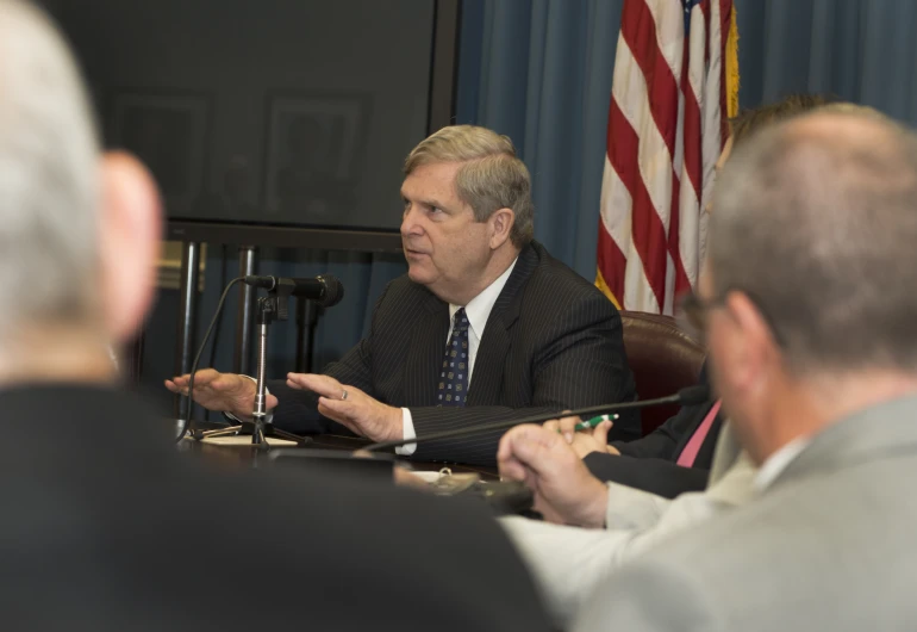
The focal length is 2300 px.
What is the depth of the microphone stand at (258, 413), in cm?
526.3
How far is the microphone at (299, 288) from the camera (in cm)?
537.0
